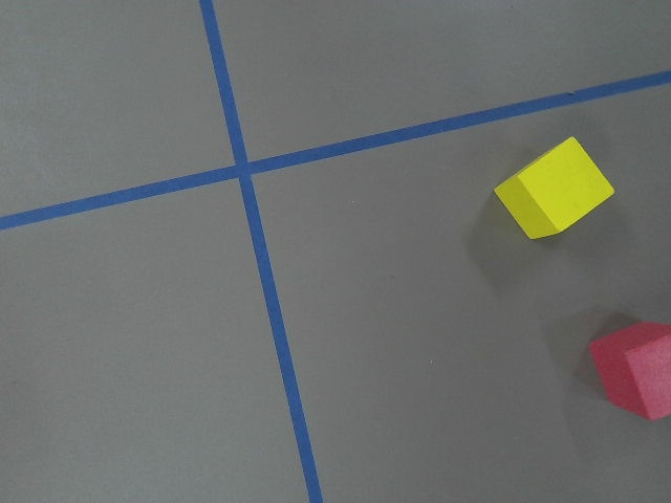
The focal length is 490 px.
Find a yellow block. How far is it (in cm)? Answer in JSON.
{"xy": [562, 186], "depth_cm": 33.6}
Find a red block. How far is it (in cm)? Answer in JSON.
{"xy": [632, 356], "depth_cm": 33.4}
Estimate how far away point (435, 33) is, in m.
0.390
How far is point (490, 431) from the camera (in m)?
0.379
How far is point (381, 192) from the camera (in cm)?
38.5
